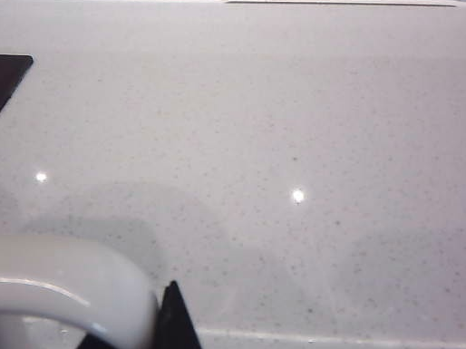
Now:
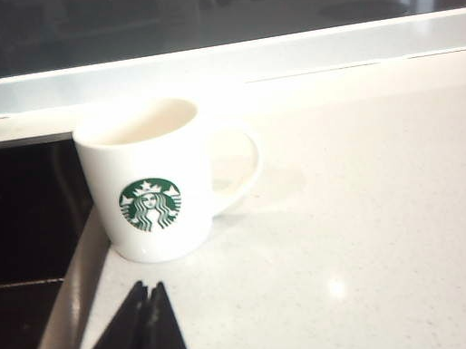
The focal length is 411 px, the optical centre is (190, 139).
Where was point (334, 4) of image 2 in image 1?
out of view
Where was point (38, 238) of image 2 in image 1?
out of view
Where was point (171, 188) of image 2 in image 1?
out of view
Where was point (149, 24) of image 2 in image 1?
out of view
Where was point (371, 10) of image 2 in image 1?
out of view
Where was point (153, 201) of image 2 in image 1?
out of view
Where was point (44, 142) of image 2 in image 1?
out of view
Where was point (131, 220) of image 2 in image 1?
out of view
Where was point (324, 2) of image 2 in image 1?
out of view
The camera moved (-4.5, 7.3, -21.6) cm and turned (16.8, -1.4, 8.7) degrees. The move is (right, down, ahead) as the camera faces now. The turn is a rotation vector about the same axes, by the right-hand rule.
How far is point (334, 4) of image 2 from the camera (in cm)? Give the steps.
Same point in image 1: out of view, so can't triangulate
Estimated depth ≈ 57.5 cm
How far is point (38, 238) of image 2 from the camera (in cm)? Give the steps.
Same point in image 1: out of view, so can't triangulate
Estimated depth ≈ 41.9 cm
